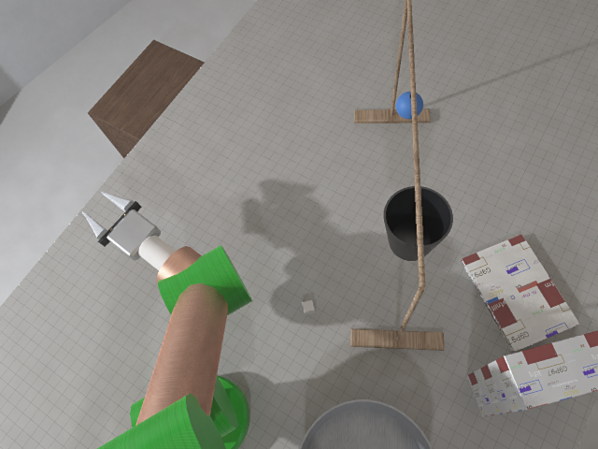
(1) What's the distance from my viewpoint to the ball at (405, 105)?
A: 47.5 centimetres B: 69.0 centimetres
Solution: B
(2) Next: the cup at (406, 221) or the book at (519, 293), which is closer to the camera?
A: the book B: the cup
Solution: B
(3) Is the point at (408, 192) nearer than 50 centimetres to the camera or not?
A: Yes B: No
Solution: B
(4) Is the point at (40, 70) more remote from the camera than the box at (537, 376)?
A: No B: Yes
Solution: B
